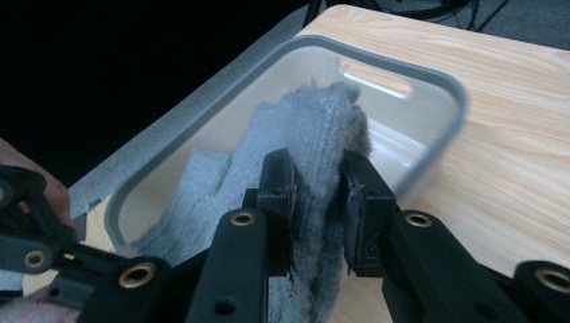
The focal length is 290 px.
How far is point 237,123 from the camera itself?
0.31 metres

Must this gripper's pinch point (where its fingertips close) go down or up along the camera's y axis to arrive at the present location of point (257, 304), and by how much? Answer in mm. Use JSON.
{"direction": "down", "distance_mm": 17}

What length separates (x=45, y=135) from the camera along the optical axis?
1175 mm

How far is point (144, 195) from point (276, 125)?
19.1 cm

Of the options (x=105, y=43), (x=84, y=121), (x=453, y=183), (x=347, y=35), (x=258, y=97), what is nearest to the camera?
(x=453, y=183)

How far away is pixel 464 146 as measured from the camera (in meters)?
0.28

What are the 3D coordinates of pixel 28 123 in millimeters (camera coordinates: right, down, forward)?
(-989, -147, 1122)

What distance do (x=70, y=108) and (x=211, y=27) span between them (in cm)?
71.1

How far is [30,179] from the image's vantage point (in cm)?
8.0

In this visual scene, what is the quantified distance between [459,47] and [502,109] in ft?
0.35

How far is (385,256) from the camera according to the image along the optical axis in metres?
0.07

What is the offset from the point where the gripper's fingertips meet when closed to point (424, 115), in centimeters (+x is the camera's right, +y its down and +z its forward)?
(11.5, -4.7, 14.6)

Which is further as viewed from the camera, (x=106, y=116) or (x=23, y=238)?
(x=106, y=116)

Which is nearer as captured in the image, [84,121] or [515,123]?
[515,123]

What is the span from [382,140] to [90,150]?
1416 millimetres

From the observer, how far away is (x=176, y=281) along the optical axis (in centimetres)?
6.1

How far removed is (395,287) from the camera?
0.221 ft

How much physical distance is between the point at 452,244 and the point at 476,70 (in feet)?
1.11

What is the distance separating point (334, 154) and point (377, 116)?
23.1cm

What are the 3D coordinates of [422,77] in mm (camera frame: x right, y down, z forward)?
(110, -67, 232)

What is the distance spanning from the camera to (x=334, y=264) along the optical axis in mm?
89

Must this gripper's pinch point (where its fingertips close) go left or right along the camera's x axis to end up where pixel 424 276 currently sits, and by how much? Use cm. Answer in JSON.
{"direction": "right", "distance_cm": 1.7}

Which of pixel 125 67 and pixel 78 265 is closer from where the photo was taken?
pixel 78 265

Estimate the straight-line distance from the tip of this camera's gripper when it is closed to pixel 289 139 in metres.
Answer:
0.03

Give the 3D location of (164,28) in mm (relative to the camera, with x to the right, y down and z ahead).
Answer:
(-525, -579, 1272)

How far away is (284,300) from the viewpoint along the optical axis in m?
0.09

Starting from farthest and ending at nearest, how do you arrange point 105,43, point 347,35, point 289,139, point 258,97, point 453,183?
point 105,43
point 347,35
point 258,97
point 453,183
point 289,139
